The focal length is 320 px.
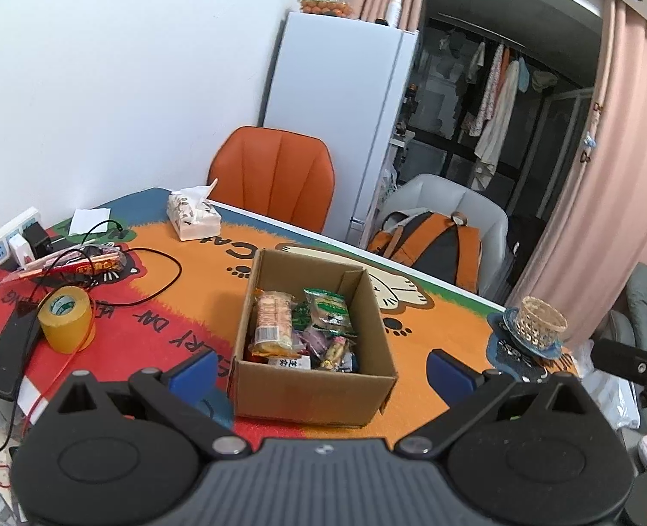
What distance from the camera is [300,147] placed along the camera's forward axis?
3.809 feet

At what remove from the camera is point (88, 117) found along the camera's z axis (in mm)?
512

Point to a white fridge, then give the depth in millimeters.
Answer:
(338,118), 1151 millimeters

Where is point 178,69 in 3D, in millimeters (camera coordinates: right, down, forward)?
(-405, -545, 709)

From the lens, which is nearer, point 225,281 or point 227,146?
point 225,281

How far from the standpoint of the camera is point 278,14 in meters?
0.98

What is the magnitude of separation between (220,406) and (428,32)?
3437 mm

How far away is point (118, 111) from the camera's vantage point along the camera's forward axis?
1.936 ft

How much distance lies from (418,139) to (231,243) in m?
2.95

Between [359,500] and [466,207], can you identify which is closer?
[359,500]

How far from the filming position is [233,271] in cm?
53.6

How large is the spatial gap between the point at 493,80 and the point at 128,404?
108.08 inches

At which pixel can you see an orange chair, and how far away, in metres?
[275,173], 1.176 metres

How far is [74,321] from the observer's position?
284mm

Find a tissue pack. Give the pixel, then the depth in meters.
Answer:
(194, 213), 0.573 meters

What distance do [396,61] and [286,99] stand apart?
1.503 feet

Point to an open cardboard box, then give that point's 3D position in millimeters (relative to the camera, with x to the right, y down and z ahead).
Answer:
[313,328], at (-12, 79, 381)

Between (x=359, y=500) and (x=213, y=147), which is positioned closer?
(x=359, y=500)

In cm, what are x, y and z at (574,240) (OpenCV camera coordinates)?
(139.9, -14.0, 137.6)

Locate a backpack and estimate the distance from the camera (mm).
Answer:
(429, 246), 939 mm

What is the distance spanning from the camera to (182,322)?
40.1 centimetres

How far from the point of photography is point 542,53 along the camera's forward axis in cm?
188.6
